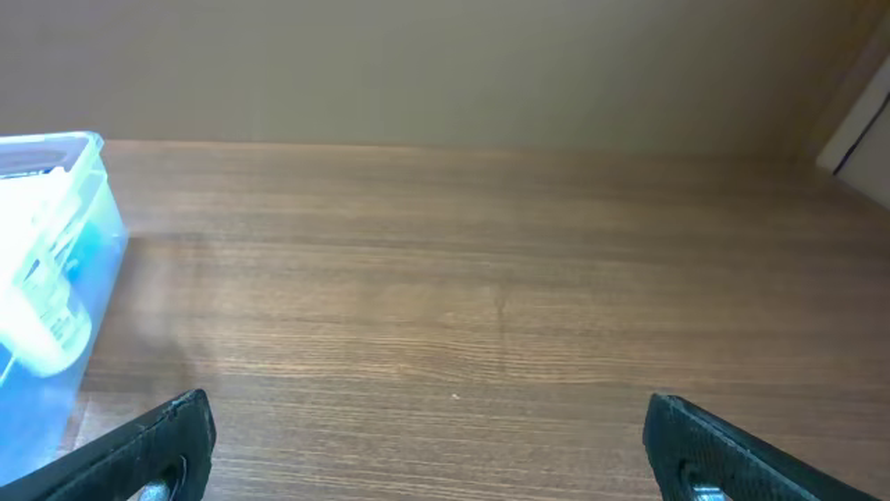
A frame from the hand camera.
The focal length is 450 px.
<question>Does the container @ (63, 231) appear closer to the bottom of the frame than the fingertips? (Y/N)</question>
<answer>N</answer>
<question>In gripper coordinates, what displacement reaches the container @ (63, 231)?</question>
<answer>left by 23 centimeters, down by 3 centimeters and forward by 17 centimeters</answer>
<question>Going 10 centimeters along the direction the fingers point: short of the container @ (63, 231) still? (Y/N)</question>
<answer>Y</answer>
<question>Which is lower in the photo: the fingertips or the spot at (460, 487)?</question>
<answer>the spot at (460, 487)</answer>
